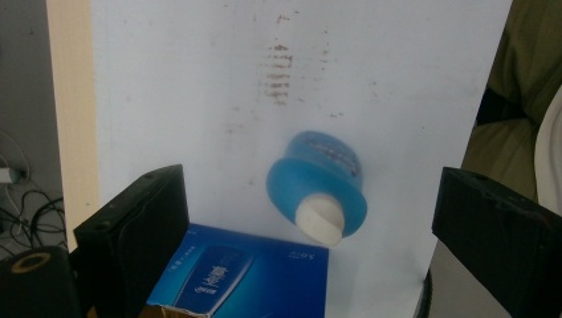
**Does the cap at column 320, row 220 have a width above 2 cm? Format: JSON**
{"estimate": true}

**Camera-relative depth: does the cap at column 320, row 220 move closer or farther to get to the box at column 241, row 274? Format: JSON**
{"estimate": "farther"}

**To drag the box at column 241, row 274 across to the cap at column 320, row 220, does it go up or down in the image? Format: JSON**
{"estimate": "up"}

